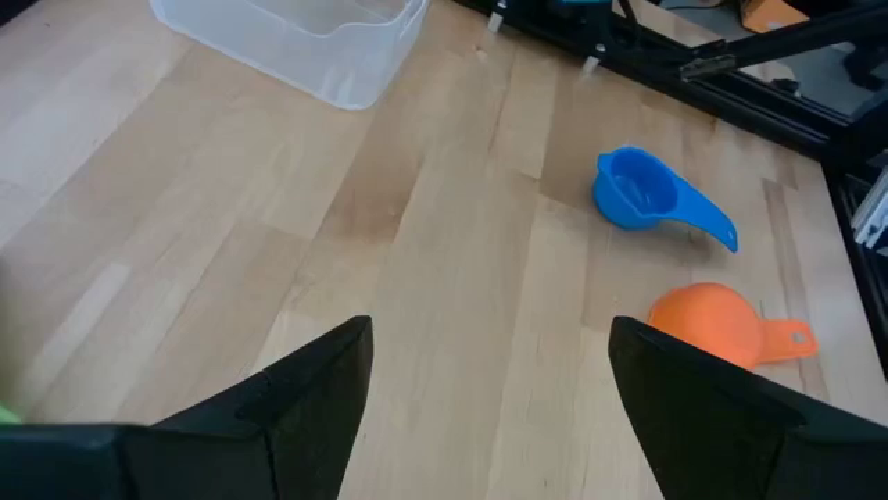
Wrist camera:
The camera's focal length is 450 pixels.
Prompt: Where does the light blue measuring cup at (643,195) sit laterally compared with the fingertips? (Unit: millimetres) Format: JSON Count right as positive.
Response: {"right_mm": 148}

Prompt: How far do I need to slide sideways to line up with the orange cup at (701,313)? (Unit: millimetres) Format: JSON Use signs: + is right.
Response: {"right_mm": 159}

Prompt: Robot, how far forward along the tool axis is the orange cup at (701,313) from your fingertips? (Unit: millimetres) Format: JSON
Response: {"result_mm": 172}

